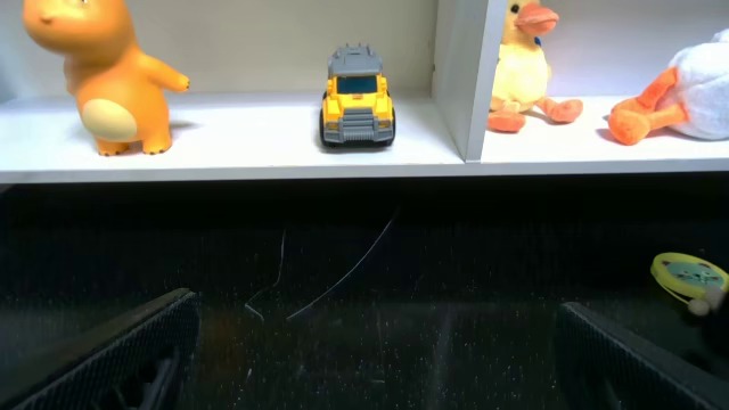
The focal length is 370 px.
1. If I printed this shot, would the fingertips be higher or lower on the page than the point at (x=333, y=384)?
The fingertips are higher in the shot.
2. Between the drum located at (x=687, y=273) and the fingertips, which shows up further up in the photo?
In the photo, the drum located at (x=687, y=273) appears further up.
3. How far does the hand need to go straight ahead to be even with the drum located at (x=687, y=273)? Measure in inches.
About 7.0in.
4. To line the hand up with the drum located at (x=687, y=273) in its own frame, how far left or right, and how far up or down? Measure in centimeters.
It's 24.9cm to the right and 10.2cm down.
